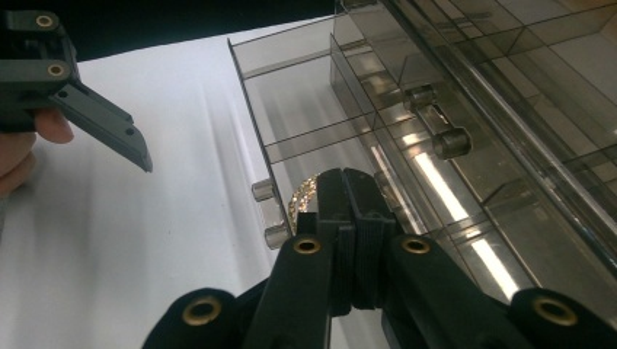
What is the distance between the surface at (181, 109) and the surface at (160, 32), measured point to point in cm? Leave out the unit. 10.2
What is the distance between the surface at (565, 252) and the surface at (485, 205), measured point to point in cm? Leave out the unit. 3.2
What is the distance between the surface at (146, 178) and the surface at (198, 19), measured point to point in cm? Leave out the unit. 17.7
